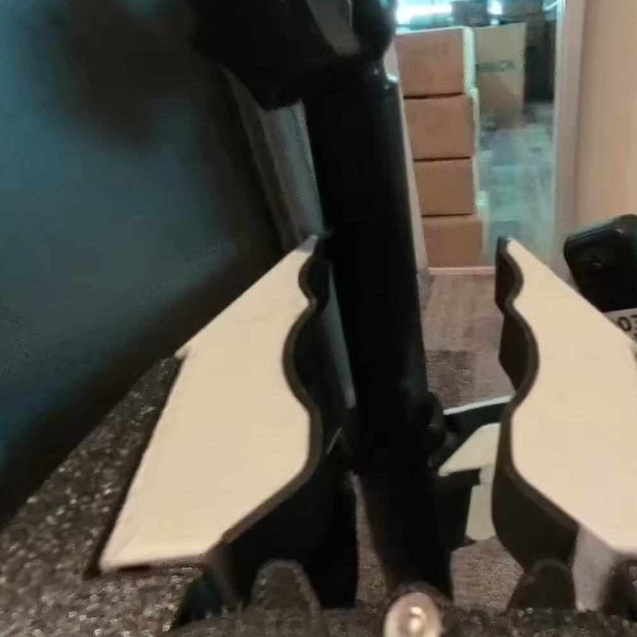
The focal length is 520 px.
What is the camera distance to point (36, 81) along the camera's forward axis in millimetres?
106

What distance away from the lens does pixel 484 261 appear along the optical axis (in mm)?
1693

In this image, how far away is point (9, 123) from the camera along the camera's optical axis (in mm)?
97

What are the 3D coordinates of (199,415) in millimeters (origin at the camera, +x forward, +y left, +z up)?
(86, 17, -15)

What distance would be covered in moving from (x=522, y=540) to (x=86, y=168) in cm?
10.0

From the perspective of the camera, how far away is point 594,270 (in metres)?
0.222

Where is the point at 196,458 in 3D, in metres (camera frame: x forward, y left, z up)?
(0.079, 0.016, -0.019)

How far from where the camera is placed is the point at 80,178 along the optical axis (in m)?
0.105

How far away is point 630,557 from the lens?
0.057m

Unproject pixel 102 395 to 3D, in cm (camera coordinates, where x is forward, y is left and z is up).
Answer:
(10.8, 3.8, -1.4)

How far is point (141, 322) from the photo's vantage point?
133 mm

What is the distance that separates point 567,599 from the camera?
0.181ft

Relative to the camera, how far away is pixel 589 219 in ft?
4.798
